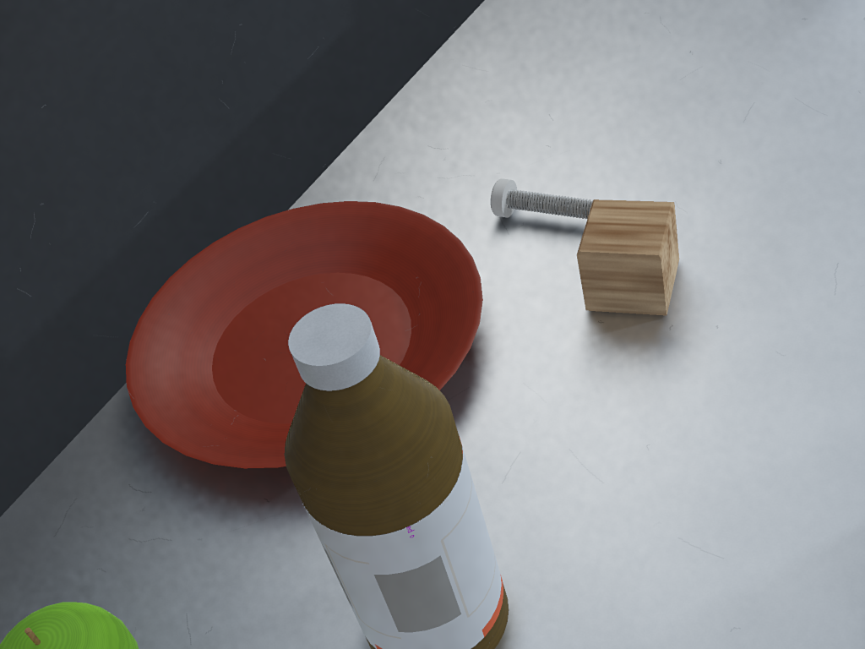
the spot at pixel x=495, y=208 depth from viewpoint: 73 centimeters
straight-line distance the bottle near x=390, y=492 to the spot at pixel x=305, y=547: 17 centimeters
camera-to-bottle near x=390, y=492 distance: 44 centimeters
depth order the cube near x=628, y=256 vs the plate near x=252, y=300 - farther: The plate
farther from camera (the bolt near x=535, y=202 vs the spot at pixel x=305, y=547): The bolt near x=535, y=202
deeper object, the spot at pixel x=183, y=17 vs the spot at pixel x=225, y=289: The spot at pixel x=183, y=17
